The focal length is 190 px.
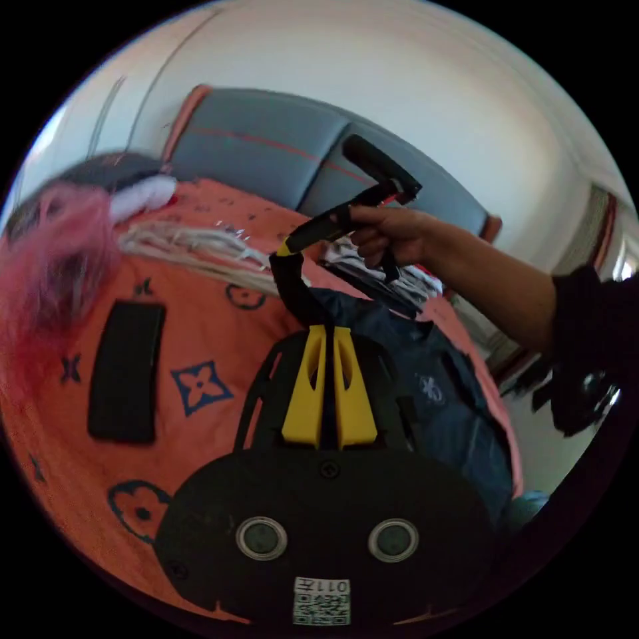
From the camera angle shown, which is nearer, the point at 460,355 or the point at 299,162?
the point at 460,355

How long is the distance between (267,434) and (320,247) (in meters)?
0.911

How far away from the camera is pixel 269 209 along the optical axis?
3.318ft

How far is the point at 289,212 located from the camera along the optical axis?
3.612 feet

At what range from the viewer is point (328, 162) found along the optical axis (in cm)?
103.1

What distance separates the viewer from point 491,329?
1.958 metres

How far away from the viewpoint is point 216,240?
53.1 cm

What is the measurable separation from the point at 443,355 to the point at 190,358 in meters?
0.841

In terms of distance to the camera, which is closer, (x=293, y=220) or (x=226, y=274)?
(x=226, y=274)

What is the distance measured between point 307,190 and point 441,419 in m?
1.538

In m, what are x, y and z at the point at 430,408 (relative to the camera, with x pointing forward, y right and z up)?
(0.435, 0.294, -0.224)

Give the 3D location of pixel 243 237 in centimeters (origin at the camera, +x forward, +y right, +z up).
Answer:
(63.2, -30.0, 33.6)

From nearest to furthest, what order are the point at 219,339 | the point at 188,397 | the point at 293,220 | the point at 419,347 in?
the point at 188,397, the point at 219,339, the point at 419,347, the point at 293,220

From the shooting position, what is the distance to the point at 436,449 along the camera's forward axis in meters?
0.342

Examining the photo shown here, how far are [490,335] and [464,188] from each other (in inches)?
77.29

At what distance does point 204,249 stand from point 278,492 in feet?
2.108

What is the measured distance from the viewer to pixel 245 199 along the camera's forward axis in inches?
39.64

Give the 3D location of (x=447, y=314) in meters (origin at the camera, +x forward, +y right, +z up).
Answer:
(1.133, 0.867, 0.082)

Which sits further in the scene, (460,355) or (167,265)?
(460,355)

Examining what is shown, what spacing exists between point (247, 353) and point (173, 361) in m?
0.142

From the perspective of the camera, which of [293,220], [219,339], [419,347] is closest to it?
[219,339]

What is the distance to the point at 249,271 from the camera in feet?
1.670

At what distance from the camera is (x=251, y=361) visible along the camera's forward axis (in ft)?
1.106
